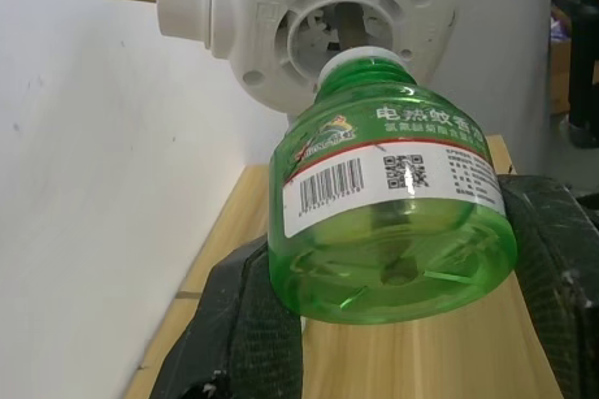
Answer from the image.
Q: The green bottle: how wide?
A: 38 mm
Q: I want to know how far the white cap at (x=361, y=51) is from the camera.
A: Maybe 103 mm.
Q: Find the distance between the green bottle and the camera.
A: The camera is 72 mm from the green bottle.
